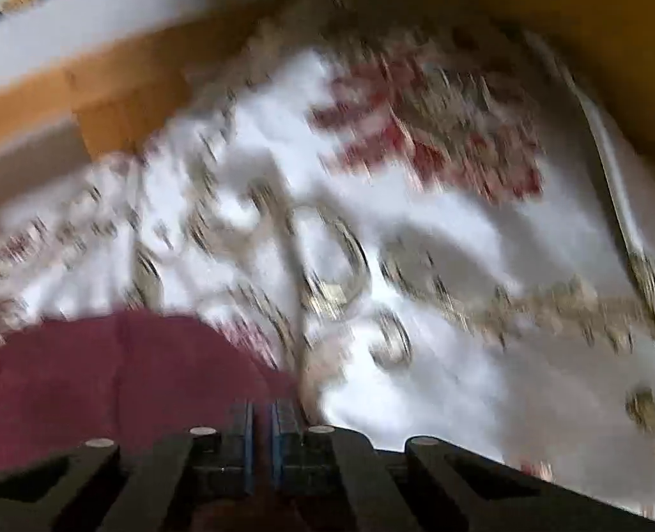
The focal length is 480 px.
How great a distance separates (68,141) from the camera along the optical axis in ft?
1.47

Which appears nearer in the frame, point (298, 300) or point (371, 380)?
point (371, 380)

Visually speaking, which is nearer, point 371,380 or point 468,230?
point 371,380

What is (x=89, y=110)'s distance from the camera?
1.401 ft

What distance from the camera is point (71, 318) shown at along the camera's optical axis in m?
0.25

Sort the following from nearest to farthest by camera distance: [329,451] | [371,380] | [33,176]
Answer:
[329,451], [371,380], [33,176]

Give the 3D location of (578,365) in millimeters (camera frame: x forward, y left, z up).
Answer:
(173, -104, -38)

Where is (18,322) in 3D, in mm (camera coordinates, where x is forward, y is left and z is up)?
(273, 210, -36)

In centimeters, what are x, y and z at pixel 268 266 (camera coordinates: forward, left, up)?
(26.3, 3.3, 0.0)

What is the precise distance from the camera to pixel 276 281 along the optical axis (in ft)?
0.84

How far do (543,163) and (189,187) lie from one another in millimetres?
239

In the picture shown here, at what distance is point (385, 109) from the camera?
28.0 centimetres

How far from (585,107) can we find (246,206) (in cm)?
22.1

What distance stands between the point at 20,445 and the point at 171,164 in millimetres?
237

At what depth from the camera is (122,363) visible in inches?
8.77

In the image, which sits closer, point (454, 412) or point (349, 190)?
point (454, 412)

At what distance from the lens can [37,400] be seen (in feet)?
0.71

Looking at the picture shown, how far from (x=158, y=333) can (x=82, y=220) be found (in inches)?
8.27

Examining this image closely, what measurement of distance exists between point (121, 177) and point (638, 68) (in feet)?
1.41

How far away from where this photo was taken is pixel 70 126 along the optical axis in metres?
0.44

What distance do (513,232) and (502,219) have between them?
0.01 metres

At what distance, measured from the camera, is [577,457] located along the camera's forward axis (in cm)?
13.1

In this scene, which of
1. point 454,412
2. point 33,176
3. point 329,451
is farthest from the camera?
point 33,176
